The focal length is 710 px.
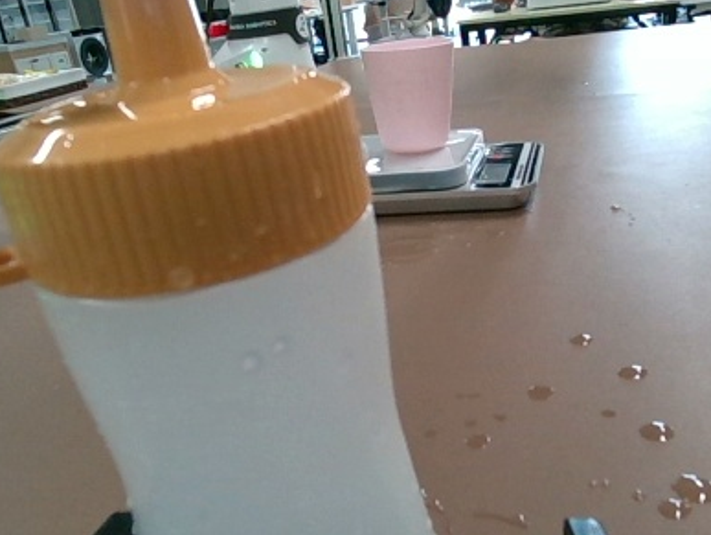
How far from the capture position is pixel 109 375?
109 millimetres

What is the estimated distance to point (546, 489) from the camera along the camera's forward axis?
0.805 feet

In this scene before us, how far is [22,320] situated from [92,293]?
1.344ft

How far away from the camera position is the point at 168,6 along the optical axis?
0.344ft

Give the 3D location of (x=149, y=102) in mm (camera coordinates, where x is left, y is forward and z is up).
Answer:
(29, 102, 23)

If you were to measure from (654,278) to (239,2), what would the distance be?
895 millimetres

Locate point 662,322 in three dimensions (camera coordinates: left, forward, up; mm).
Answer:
(-151, 339, -27)

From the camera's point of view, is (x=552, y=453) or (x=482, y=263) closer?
(x=552, y=453)

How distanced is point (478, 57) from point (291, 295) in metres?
1.401

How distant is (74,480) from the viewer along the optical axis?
299mm

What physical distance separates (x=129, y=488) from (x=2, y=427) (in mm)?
259

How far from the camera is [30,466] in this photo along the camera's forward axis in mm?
313

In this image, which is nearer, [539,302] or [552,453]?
[552,453]

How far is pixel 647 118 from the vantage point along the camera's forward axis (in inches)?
29.32

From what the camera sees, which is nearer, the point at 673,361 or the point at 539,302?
the point at 673,361

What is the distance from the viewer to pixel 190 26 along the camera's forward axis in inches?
4.23

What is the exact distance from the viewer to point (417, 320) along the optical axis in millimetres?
384
